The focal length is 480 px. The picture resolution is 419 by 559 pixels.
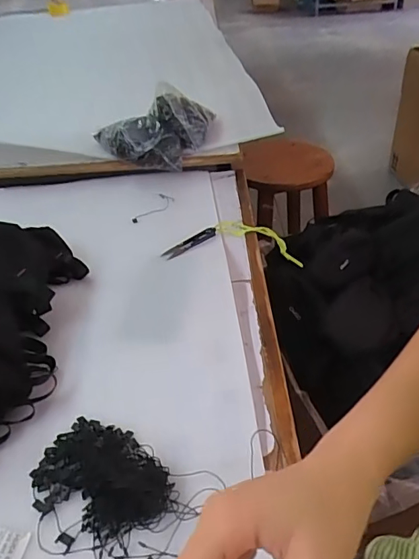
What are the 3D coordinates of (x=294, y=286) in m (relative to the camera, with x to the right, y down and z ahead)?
(0.141, 0.011, 0.799)

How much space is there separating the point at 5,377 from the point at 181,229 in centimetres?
41.1

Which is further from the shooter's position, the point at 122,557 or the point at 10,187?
the point at 10,187

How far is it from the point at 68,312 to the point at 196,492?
0.296 metres

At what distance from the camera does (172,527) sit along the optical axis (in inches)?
14.93

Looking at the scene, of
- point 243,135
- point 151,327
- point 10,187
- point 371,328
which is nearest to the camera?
point 151,327

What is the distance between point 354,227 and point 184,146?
1.120 ft

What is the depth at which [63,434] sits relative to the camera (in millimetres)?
460

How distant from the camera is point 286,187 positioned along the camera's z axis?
4.120ft

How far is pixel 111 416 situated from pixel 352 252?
53.7 cm

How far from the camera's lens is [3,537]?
15.22 inches

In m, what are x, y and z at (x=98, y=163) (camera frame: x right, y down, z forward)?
(-0.199, -0.209, 0.863)

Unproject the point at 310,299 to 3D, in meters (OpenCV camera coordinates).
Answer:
(0.166, 0.033, 0.788)

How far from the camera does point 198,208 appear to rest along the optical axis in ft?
2.726

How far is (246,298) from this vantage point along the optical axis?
619 millimetres

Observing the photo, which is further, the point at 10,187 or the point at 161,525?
the point at 10,187

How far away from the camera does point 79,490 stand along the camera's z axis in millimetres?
414

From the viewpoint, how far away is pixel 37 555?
0.377m

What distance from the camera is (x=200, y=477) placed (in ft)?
1.364

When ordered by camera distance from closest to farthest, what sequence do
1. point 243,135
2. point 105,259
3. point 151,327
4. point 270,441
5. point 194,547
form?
point 194,547, point 270,441, point 151,327, point 105,259, point 243,135

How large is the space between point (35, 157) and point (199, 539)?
0.772 meters

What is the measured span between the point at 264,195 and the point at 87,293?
745mm

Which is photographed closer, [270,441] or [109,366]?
[270,441]
